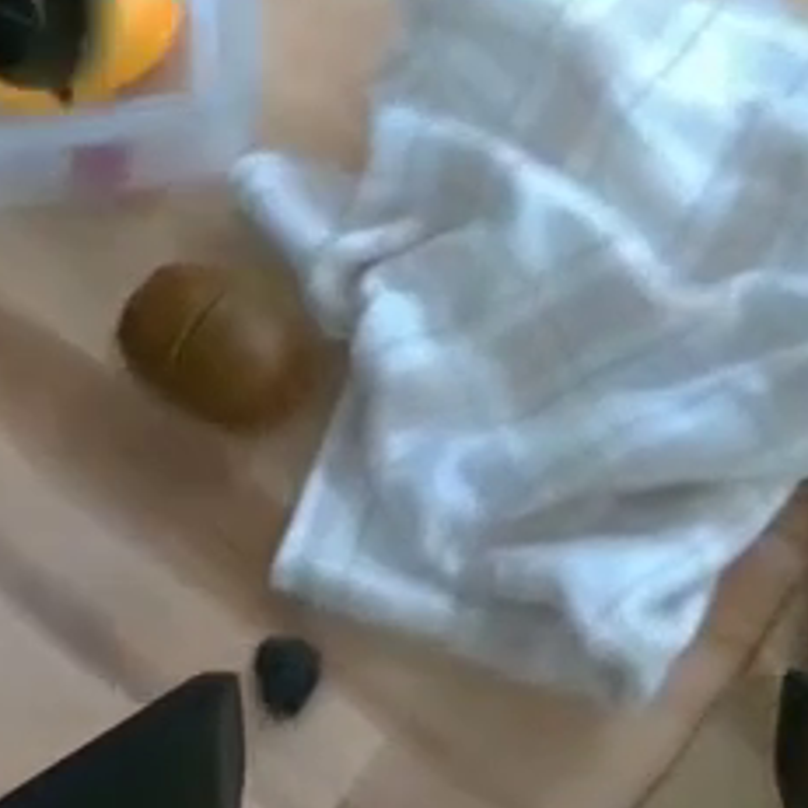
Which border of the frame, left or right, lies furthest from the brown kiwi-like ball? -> Right.
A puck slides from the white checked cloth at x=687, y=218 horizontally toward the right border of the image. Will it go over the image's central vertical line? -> No.
